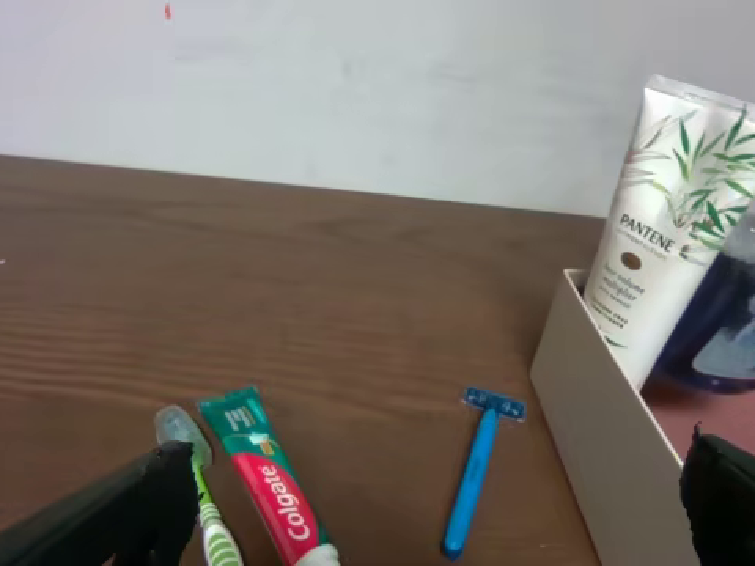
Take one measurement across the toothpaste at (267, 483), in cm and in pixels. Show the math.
Real size: about 2.2 cm
Endpoints: (250, 493), (293, 471)
Apparent size = sqrt((293 - 250)^2 + (493 - 471)^2) = 48 px
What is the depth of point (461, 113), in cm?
56.3
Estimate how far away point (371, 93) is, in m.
0.544
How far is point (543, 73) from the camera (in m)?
0.544
